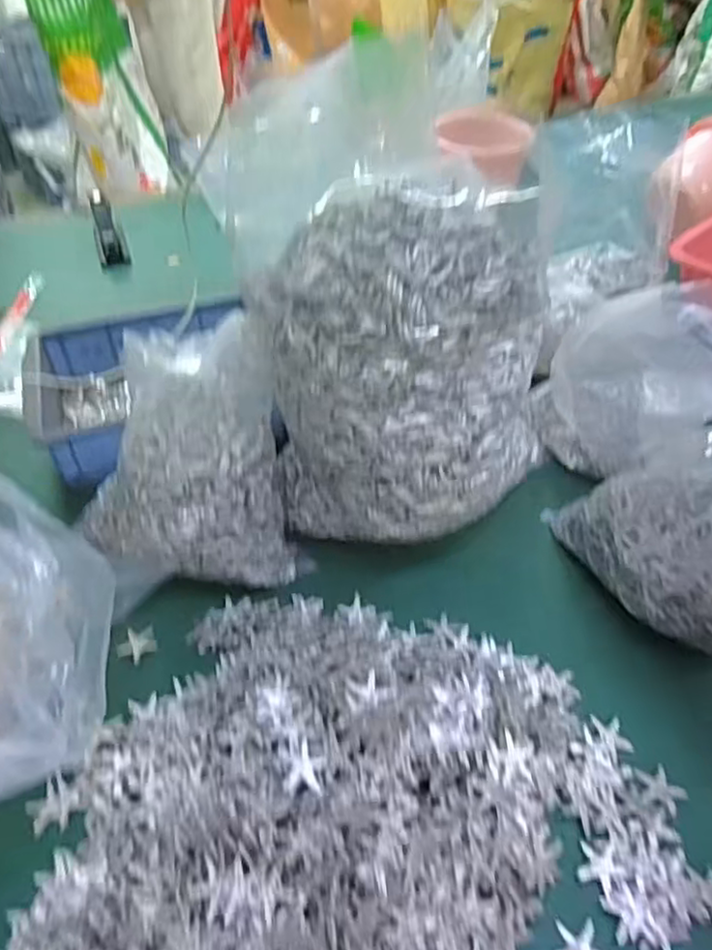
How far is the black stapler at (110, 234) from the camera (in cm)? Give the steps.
Edge pixels: (97, 189), (117, 268)
True size ≈ 11.1 cm
Apparent size = √((117 - 97)² + (268 - 189)²) = 81 px
Focal length ≈ 680 px
Distance from the camera = focal length · true size / apparent size = 680 · 11.1 / 81 = 93.2 cm
